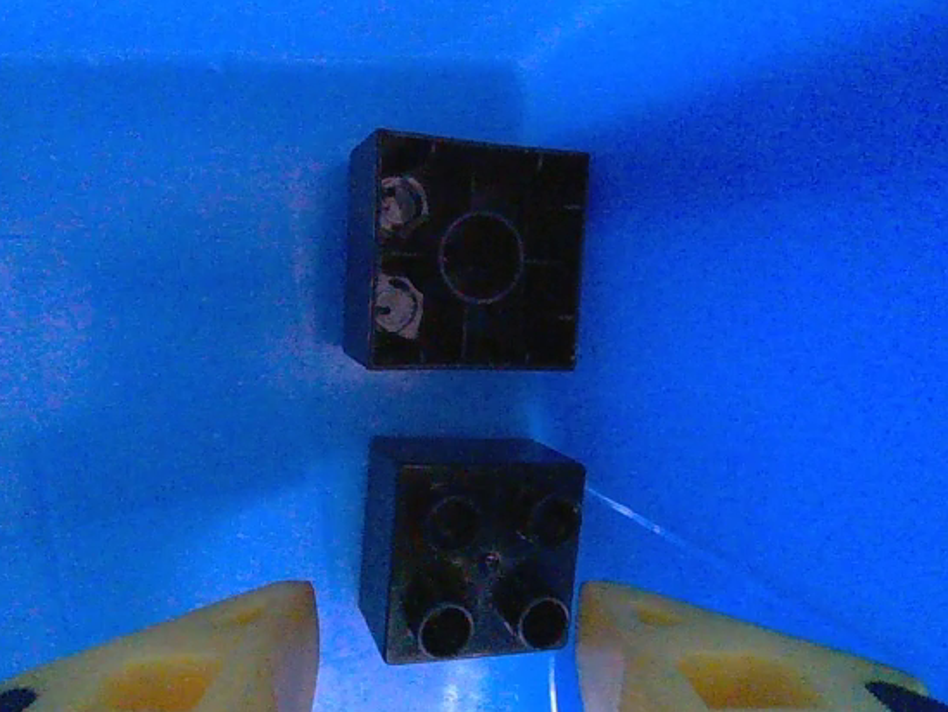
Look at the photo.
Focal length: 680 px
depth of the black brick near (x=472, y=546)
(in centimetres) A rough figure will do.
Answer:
10 centimetres
